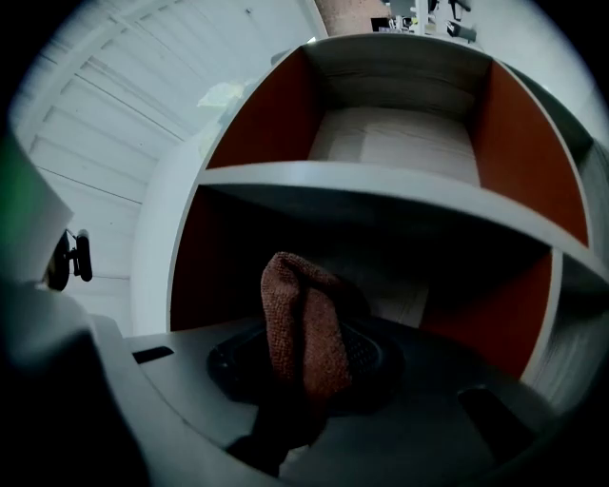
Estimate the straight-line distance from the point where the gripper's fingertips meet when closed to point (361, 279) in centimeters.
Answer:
9.2

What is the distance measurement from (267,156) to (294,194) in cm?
10.9

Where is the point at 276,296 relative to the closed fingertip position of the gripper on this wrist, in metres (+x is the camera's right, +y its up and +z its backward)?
(-0.009, 0.023, 0.033)

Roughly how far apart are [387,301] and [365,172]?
15.7 centimetres

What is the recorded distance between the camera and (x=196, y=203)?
0.296 ft

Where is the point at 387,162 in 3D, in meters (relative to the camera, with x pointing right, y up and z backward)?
(0.114, 0.110, -0.170)

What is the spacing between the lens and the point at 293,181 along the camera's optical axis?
0.057m

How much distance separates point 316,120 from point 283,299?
10.94 inches

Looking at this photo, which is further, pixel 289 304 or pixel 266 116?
pixel 266 116

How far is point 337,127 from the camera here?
0.209 m

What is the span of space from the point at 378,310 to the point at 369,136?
25.0 cm

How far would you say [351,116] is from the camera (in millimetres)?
203

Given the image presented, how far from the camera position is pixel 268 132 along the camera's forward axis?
131 millimetres

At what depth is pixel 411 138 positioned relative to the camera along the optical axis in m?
0.161

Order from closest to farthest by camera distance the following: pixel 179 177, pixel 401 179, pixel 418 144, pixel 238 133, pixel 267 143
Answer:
pixel 401 179, pixel 238 133, pixel 267 143, pixel 418 144, pixel 179 177

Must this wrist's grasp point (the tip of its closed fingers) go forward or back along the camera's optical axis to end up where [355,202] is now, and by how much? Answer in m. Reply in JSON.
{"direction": "back", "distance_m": 0.050}

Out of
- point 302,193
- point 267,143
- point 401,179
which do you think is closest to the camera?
point 401,179

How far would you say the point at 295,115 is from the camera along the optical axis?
159 millimetres

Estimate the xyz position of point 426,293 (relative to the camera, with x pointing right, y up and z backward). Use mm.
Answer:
(138, -60, -130)

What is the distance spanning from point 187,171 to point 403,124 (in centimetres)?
60.8

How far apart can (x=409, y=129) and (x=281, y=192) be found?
0.823 ft

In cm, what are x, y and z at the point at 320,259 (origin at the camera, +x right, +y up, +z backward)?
(1.9, -2.4, -18.5)

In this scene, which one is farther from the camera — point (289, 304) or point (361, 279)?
point (361, 279)

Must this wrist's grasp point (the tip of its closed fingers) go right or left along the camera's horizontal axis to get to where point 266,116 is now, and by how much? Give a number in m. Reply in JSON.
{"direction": "left", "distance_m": 0.034}

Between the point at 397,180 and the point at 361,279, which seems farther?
the point at 361,279

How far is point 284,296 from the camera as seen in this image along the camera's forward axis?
7.3cm

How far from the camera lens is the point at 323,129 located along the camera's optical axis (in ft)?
0.718
